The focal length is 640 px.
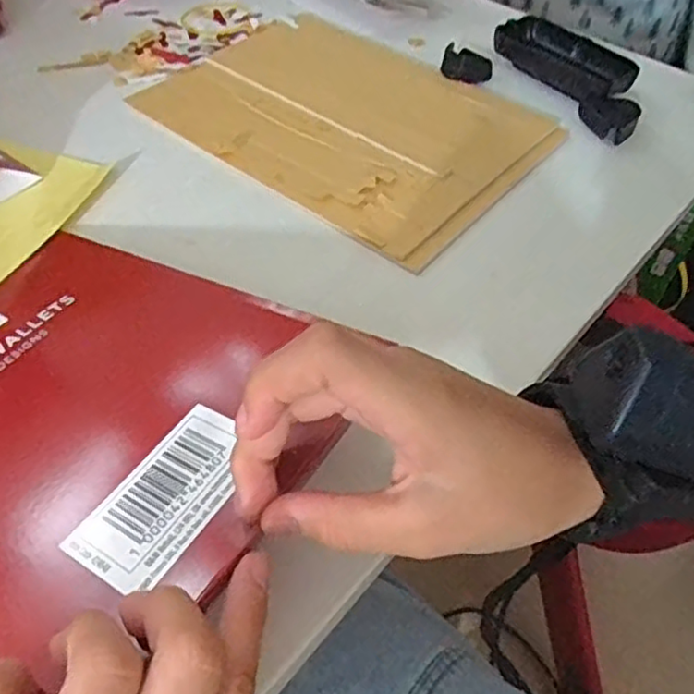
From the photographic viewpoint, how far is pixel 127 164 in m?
0.407

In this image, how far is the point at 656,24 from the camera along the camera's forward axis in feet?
3.883

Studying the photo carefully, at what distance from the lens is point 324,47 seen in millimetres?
513

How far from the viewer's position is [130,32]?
0.523m

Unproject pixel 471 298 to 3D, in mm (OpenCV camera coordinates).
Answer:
(70, -27, 359)

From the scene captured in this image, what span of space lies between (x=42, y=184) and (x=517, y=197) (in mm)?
295

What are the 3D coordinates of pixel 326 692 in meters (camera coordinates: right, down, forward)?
(-0.010, 0.177, 0.331)

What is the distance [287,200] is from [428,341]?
0.420ft

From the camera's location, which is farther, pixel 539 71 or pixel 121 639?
pixel 539 71

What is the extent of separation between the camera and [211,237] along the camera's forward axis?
37.2 cm

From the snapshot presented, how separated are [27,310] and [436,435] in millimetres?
225

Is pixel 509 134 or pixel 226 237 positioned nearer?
pixel 226 237

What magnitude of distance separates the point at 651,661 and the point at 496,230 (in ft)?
2.083

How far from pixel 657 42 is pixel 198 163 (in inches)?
45.27

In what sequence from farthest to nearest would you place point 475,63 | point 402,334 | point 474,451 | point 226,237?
point 475,63
point 226,237
point 402,334
point 474,451

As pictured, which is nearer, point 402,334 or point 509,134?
point 402,334

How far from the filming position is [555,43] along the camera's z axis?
50.6 cm

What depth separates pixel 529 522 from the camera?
0.644ft

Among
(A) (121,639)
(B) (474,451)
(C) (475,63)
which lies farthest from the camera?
(C) (475,63)

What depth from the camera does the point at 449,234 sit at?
0.380m

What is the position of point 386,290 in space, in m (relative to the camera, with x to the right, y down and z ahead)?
(0.022, -0.031, 0.355)

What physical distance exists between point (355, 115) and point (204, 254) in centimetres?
16.7

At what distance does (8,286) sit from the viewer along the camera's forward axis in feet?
1.081
